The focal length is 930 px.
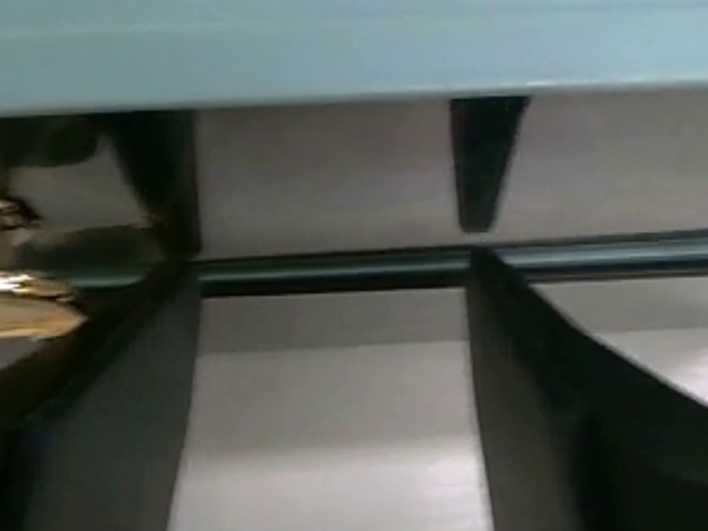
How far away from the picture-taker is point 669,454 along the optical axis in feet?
0.238

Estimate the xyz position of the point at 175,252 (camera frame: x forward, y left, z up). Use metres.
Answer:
(0.149, 0.028, 0.002)

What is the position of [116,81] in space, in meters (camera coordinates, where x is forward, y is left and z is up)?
(0.085, 0.022, 0.017)

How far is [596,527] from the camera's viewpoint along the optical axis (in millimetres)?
71

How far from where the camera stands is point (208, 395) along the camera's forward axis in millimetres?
235

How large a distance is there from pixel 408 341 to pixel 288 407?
0.110ft

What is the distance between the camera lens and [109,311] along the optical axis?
0.383 ft

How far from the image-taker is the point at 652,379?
94mm

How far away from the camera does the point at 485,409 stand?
5.07 inches

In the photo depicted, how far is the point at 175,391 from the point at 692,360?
15.4cm

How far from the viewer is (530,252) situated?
0.159 m

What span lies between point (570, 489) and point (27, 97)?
0.058m

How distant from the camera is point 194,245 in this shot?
0.147 m

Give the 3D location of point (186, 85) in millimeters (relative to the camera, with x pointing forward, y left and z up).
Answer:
(85, 15, 17)

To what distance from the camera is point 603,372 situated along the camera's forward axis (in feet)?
0.313
